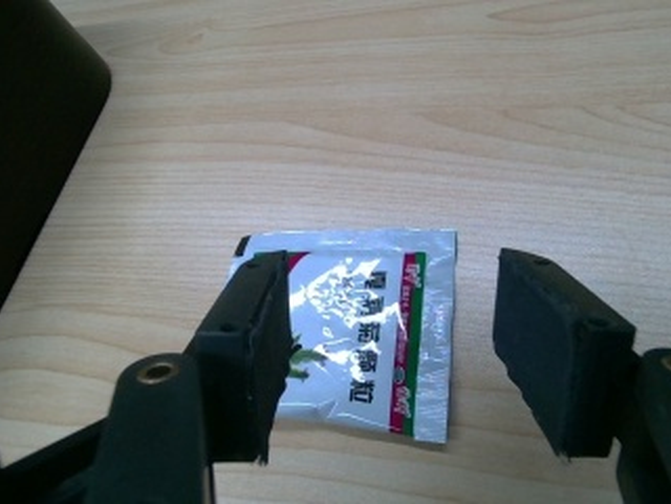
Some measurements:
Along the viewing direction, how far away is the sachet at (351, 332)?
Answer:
It's 14.9cm away.
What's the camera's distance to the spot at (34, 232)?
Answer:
About 22.0cm.
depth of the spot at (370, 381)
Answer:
The depth is 14.0cm.
